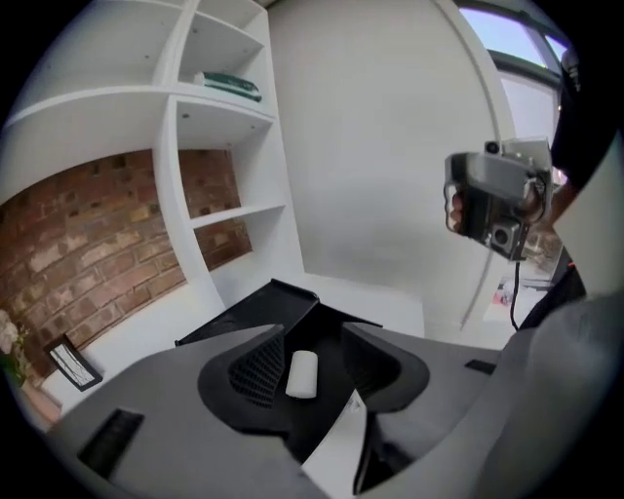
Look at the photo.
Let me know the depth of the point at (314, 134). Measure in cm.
~60.0 cm

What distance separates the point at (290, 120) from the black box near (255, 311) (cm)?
~87.1 cm

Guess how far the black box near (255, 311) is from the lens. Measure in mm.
~268 mm

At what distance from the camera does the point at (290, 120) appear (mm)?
~617 mm

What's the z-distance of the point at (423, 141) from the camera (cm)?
~41.5 cm

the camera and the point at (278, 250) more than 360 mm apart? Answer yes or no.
yes

